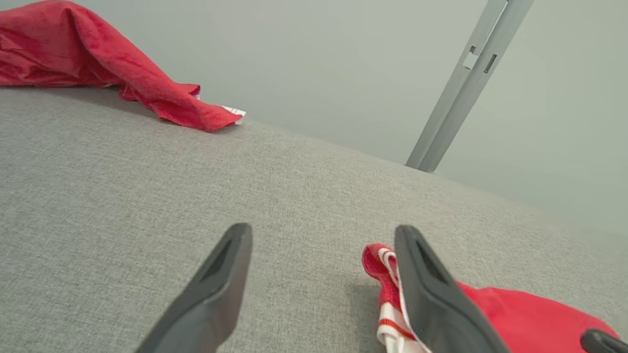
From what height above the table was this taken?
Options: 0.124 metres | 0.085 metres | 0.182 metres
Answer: 0.182 metres
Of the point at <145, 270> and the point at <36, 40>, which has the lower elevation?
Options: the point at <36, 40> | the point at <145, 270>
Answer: the point at <145, 270>
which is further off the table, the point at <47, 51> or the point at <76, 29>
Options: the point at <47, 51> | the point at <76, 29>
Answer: the point at <76, 29>
